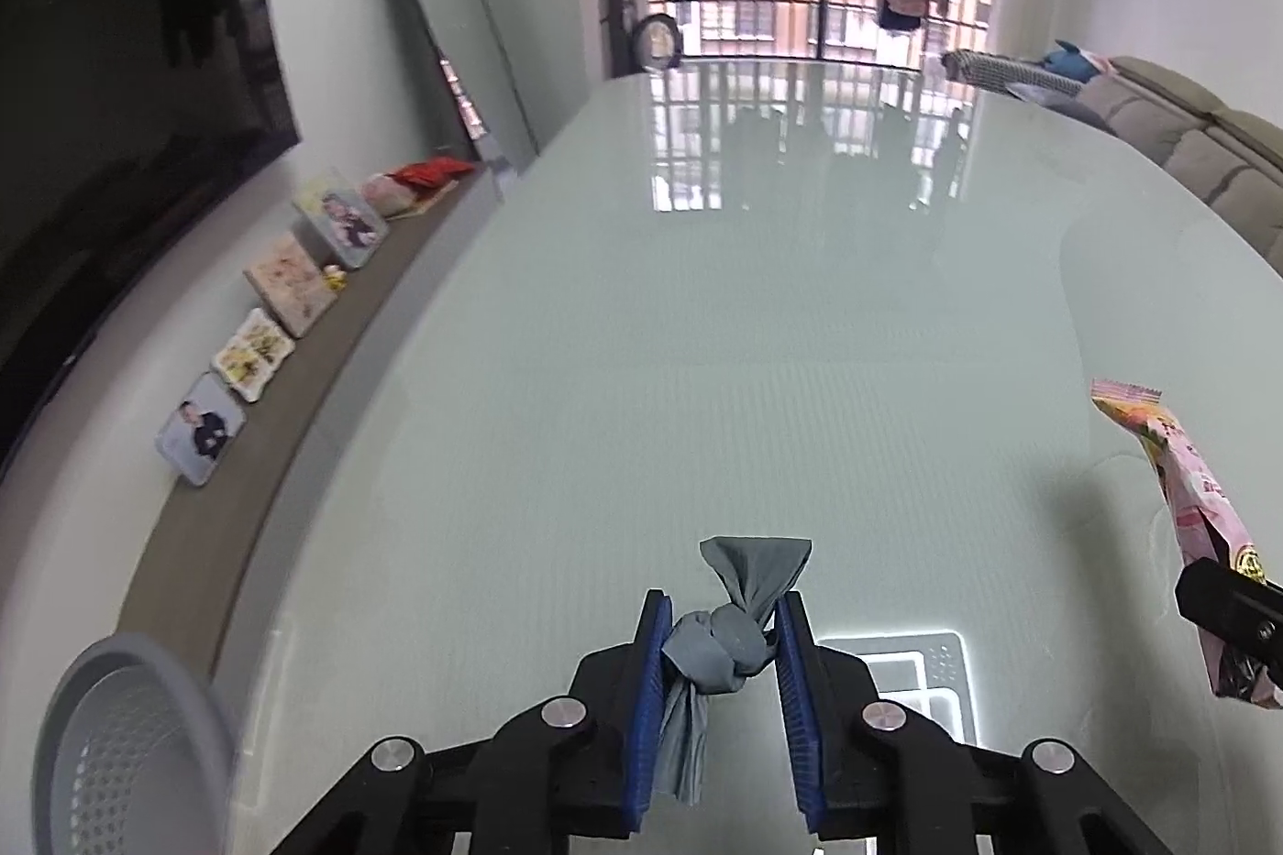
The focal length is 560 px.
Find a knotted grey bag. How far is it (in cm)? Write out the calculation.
Position in the image: (720, 649)
Endpoints: (666, 642), (755, 675)
Span in pixels = sqrt((755 - 666)^2 + (675 - 642)^2) = 95 px
Actual span: about 1.9 cm
Depth = focal length * actual span / span in pixels = 560 * 1.9 / 95 = 11.2 cm
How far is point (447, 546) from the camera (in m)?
0.185
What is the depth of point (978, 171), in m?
0.430
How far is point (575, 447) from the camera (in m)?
0.215
